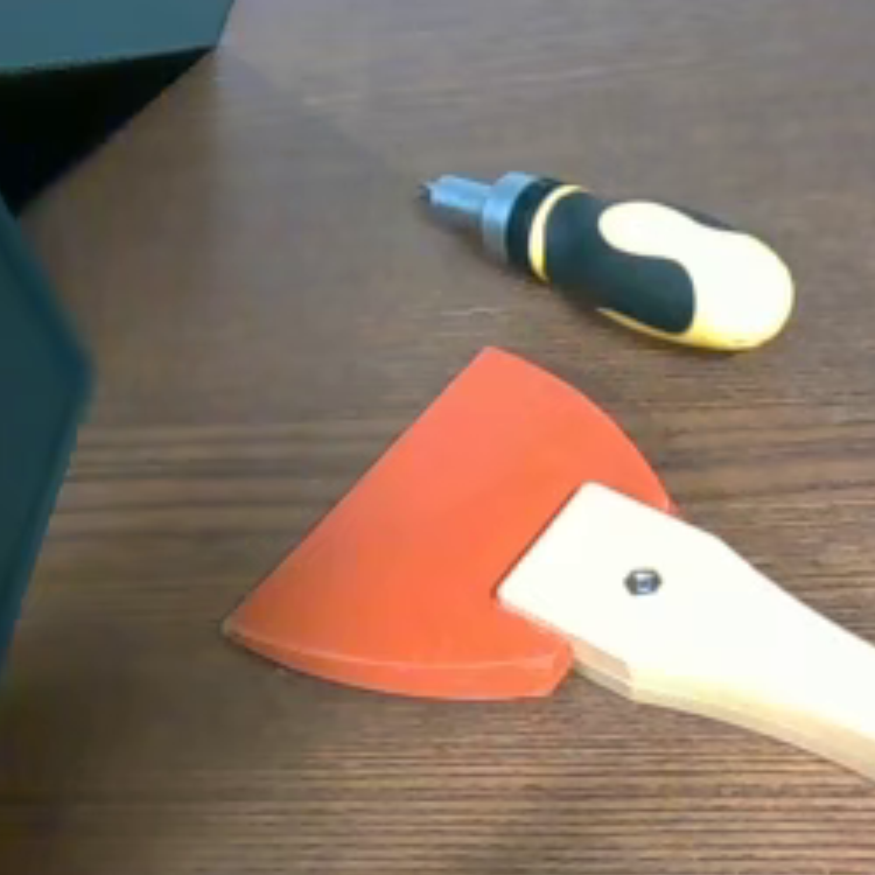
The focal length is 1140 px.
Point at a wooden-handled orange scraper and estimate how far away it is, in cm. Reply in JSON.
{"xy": [505, 565], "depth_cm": 23.7}
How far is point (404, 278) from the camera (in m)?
0.316
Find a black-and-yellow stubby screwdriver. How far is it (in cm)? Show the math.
Position in the image: (670, 271)
Opposite edges: (587, 306), (622, 200)
Span in pixels = sqrt((622 - 587)^2 + (306 - 200)^2) = 112 px
Physical span ≈ 2.6 cm
Depth = focal length * physical span / span in pixels = 1140 * 2.6 / 112 = 26.5 cm
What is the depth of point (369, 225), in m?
0.332
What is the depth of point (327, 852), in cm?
21.9
